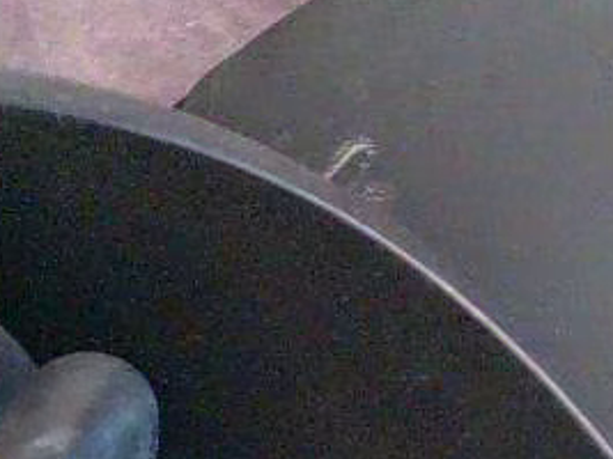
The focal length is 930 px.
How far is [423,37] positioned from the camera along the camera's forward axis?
0.346 m

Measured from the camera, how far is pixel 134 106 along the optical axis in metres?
0.206

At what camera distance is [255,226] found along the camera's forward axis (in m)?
0.219

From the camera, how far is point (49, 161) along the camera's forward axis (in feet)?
0.650

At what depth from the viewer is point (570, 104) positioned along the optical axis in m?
0.319

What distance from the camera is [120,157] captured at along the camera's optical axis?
0.668 feet

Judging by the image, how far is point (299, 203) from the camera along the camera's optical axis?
0.218m

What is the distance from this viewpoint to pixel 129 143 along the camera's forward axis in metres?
0.202

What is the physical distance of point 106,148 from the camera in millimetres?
201

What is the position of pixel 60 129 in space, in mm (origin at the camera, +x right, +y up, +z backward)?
(-51, 20, -194)
